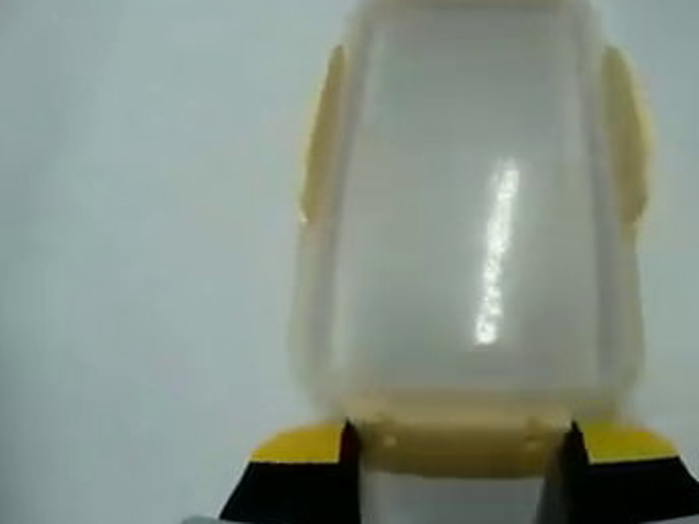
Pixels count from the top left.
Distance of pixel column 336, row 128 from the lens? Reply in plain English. About 0.165 m from the camera.
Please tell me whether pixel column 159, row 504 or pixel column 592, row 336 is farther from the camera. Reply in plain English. Pixel column 159, row 504 lies farther out.
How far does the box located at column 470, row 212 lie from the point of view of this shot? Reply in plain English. About 0.142 m from the camera.
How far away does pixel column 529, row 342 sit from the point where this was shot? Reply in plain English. About 0.124 m from the camera.
